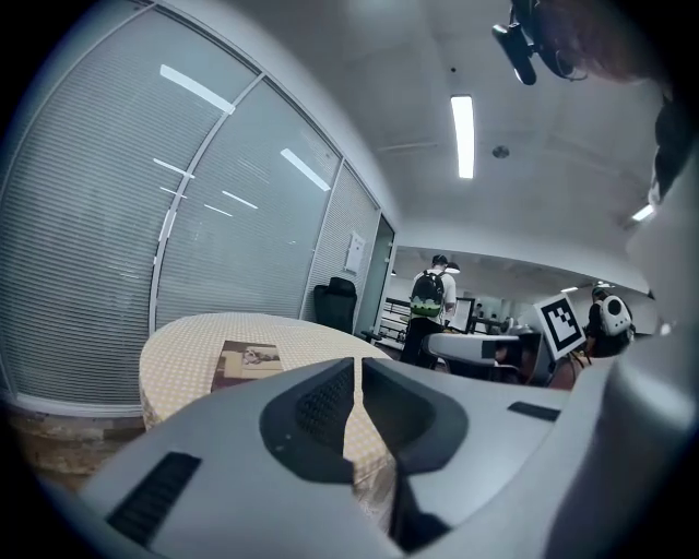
distance from camera to the book at (248, 359)?
Answer: Around 1.2 feet
Is the surface at (403, 203) less than 20 feet from the camera?
Answer: Yes
Compute the depth of the surface at (202, 278) in camera coordinates.
Answer: Around 2.4 feet
How far away from the viewer does the surface at (288, 151) sit?
Answer: Around 3.4 feet
Depth estimate for the surface at (464, 292), please.
Answer: Around 13.2 feet
